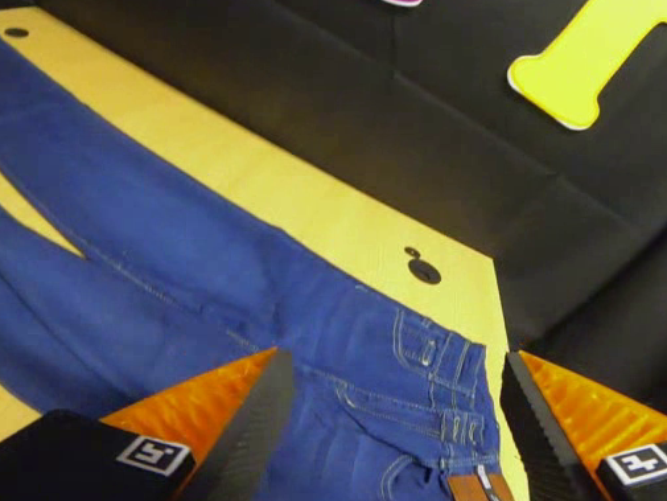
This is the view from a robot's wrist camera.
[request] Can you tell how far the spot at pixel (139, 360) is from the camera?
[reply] Roughly 283mm.
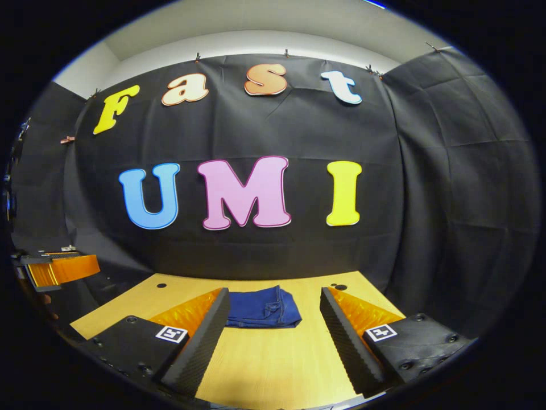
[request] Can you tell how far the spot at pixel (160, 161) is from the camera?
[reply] Roughly 673mm.
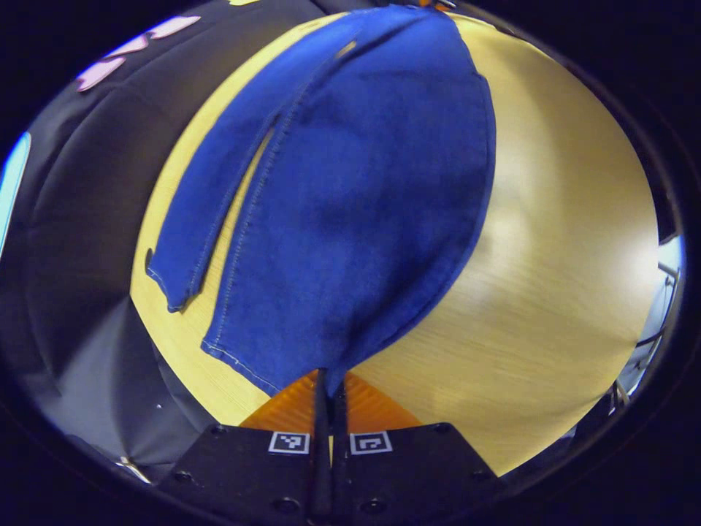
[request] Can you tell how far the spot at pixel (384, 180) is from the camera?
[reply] Roughly 139mm.
